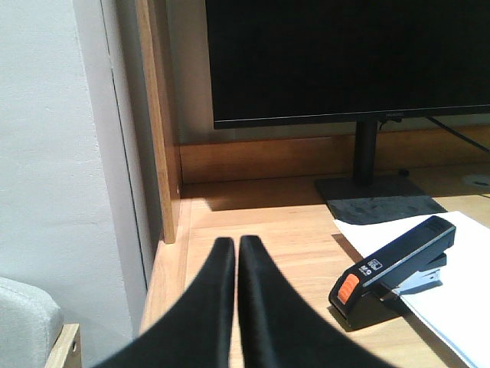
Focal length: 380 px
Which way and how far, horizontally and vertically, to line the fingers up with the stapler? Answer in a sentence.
Along its own axes, the gripper should go toward the stapler by 17.0 centimetres to the right and 15.6 centimetres down.
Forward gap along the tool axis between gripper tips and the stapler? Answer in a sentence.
Along the gripper's pointing direction, the stapler lies ahead of the fingertips by 20.9 centimetres.
